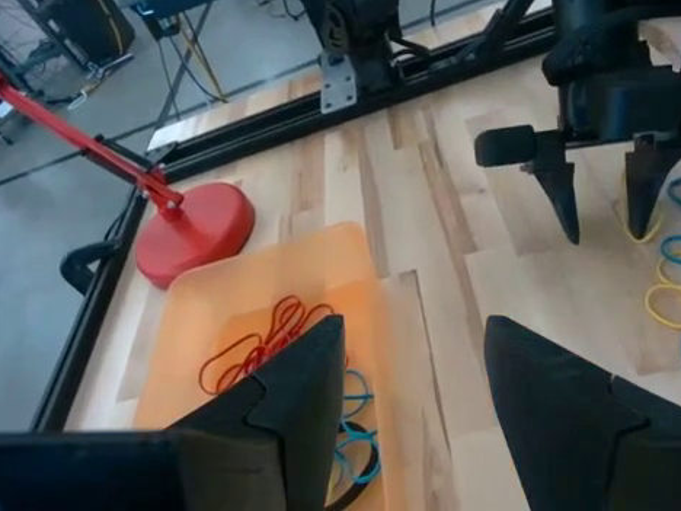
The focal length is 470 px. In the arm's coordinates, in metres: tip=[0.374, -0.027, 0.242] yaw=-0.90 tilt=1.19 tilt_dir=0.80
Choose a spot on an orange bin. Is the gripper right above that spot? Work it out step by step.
Orange bin: at (316, 268)
Where the gripper would land: below the image
Gap right in the image ≈ -0.126 m
Gap up in the image ≈ 0.238 m
Image right, in the arm's axes = (cos(yaw), sin(yaw)) = (cos(-0.90), sin(-0.90)) = (0.622, -0.783)
Image up, in the arm's axes = (-sin(yaw), cos(yaw)) = (0.783, 0.622)
Move = gap right · image right + gap up · image up = -0.126 · (0.622, -0.783) + 0.238 · (0.783, 0.622) = (0.108, 0.247) m
Target = tip + move = (0.374, -0.027) + (0.108, 0.247) = (0.482, 0.220) m
Distance to move = √(0.108² + 0.247²) = 0.270 m
Lined up (within 0.02 m)? 0.270 ≥ 0.02, so no
